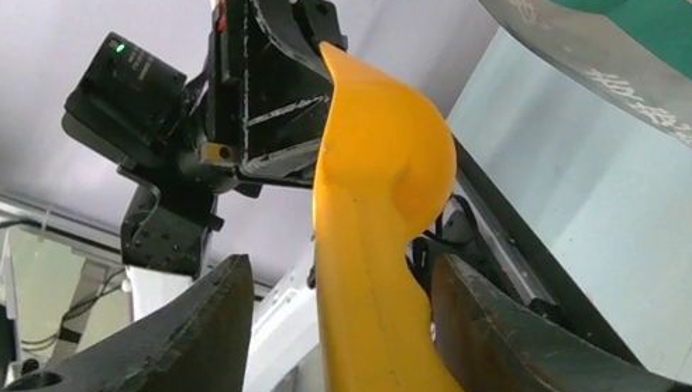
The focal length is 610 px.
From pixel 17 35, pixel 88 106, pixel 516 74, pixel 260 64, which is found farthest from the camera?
pixel 17 35

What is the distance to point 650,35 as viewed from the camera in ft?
0.653

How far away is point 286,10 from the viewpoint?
0.308 meters

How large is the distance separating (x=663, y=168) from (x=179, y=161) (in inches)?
11.97

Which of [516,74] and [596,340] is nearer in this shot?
[596,340]

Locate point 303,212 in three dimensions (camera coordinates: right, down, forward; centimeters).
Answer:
(-5.7, 2.2, 81.1)

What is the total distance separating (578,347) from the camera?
0.090 m

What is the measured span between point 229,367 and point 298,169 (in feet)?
0.625

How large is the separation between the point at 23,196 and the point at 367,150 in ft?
2.381

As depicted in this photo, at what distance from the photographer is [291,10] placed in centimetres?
31.2

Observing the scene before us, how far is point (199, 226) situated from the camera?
0.399m

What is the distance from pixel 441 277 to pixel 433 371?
1.47 inches

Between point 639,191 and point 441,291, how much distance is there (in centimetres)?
30.7

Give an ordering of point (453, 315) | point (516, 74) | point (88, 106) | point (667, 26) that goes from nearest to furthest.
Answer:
point (453, 315)
point (667, 26)
point (88, 106)
point (516, 74)

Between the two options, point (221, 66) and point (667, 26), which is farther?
point (221, 66)

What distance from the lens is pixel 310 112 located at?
275mm

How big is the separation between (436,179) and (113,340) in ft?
0.270

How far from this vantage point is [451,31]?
0.721 metres

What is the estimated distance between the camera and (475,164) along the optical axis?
1.979 feet

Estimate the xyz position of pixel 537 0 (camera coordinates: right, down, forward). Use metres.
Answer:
(0.065, -0.066, 0.206)

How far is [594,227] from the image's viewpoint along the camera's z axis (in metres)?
0.412

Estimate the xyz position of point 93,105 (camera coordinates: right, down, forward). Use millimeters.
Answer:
(-147, -53, 353)
